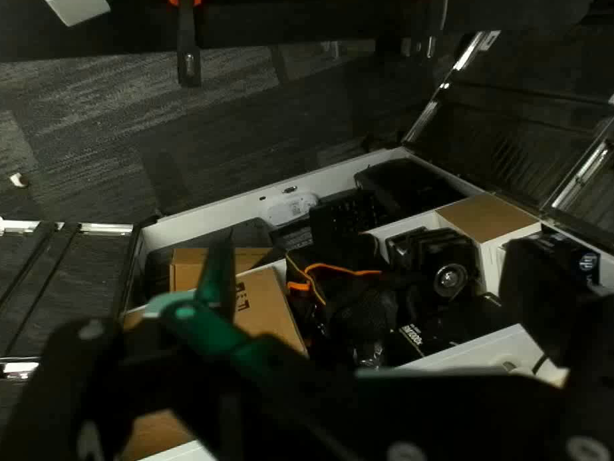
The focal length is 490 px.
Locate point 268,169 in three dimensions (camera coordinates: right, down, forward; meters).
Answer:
(-0.127, -0.200, 1.602)

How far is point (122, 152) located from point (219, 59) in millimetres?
411

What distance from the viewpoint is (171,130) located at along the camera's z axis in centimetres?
150.5

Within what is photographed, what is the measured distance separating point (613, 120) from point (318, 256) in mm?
628

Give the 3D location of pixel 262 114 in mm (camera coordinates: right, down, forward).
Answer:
(-142, -366, 1545)

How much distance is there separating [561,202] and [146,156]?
1150mm

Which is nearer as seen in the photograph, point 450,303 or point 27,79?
point 450,303

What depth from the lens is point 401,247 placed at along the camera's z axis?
3.362ft

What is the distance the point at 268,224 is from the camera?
1529mm

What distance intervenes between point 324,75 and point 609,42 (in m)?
0.773

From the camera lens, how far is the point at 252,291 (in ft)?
3.242

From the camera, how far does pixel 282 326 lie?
879mm

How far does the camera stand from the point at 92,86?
142.4 centimetres

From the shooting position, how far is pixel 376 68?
5.133 ft

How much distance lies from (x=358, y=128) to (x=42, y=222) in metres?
1.007

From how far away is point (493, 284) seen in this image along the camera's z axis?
988 mm

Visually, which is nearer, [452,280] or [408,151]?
[452,280]

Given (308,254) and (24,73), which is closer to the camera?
(308,254)

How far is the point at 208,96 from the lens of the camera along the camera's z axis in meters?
1.496

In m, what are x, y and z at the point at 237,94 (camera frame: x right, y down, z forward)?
(-0.215, -0.420, 1.512)

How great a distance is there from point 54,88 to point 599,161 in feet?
4.582
